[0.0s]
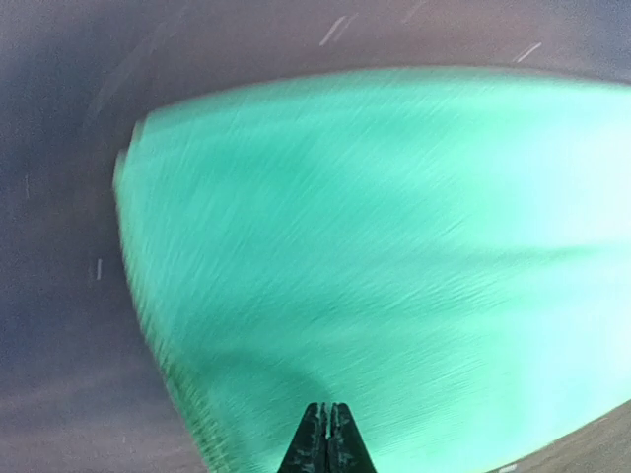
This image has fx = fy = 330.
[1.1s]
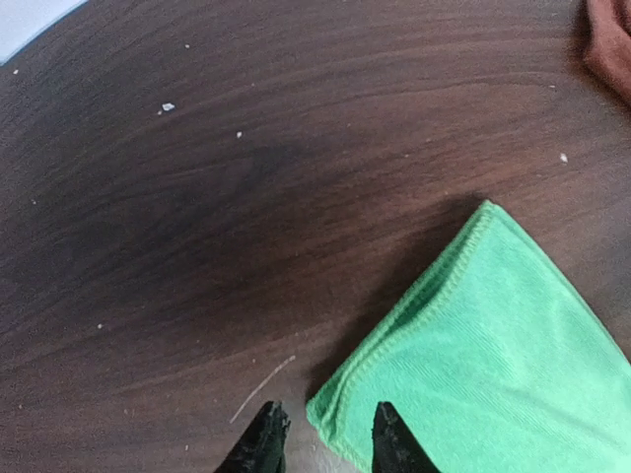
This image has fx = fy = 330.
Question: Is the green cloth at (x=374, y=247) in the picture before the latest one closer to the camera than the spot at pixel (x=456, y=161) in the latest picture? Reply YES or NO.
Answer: YES

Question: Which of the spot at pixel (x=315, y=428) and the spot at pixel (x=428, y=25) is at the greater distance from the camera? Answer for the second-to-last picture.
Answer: The spot at pixel (x=428, y=25)

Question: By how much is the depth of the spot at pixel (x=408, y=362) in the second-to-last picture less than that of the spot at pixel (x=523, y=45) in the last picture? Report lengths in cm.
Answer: 7.8 centimetres

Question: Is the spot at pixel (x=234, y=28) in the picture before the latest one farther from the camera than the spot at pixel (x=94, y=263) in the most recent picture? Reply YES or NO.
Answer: NO

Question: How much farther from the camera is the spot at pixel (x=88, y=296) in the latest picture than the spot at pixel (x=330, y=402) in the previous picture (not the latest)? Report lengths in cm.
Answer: 7.4 centimetres

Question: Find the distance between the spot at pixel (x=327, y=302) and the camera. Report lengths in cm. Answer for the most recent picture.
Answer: 16.8 centimetres

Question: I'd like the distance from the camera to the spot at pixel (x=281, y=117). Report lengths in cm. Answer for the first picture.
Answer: 9.5 centimetres

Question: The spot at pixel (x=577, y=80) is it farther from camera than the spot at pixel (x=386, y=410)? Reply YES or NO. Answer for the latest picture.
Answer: YES

